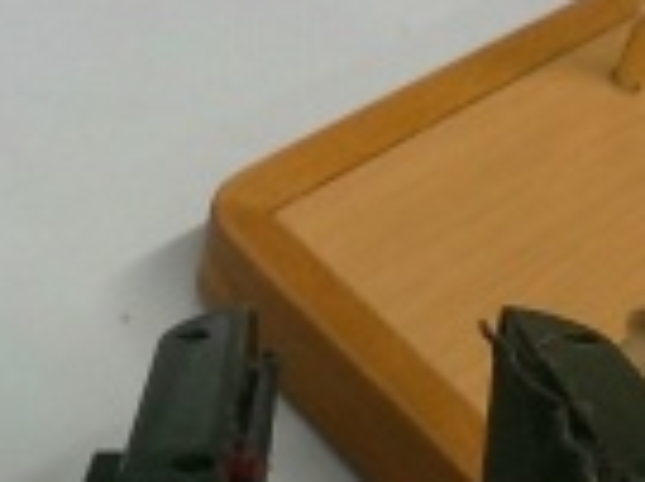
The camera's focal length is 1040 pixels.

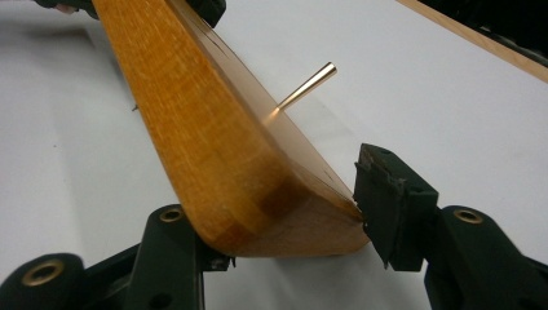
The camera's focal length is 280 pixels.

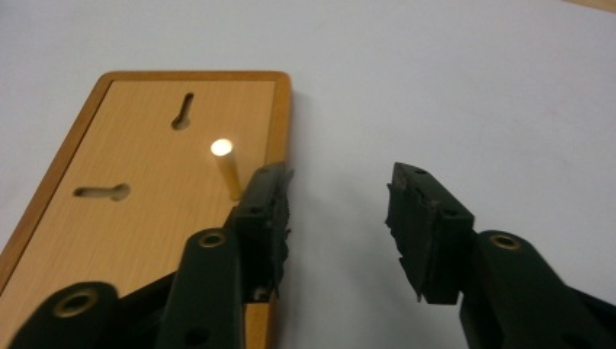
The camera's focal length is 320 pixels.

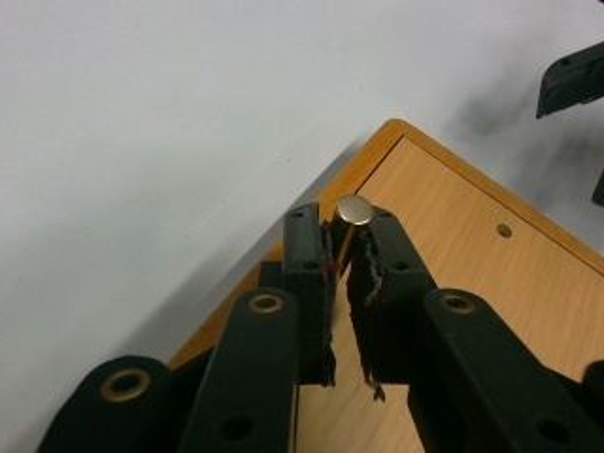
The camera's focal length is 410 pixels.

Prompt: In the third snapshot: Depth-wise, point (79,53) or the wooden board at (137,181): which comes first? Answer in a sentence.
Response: When point (79,53) and the wooden board at (137,181) are compared by distance to the camera, the closer is the wooden board at (137,181).

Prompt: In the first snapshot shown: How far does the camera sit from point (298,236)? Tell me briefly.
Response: The distance from the camera to point (298,236) is 15.3 cm.

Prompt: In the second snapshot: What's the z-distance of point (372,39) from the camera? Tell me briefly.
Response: The distance between the lens and point (372,39) is 29.2 cm.

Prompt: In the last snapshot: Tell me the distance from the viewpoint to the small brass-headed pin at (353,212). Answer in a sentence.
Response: Along the camera's viewing axis, the small brass-headed pin at (353,212) is 8.1 cm out.

